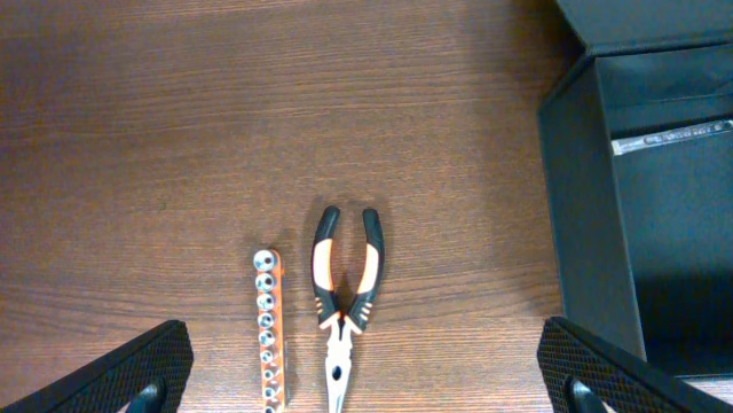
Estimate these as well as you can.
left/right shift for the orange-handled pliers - 1.5 cm left
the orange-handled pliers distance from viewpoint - 27.1 cm
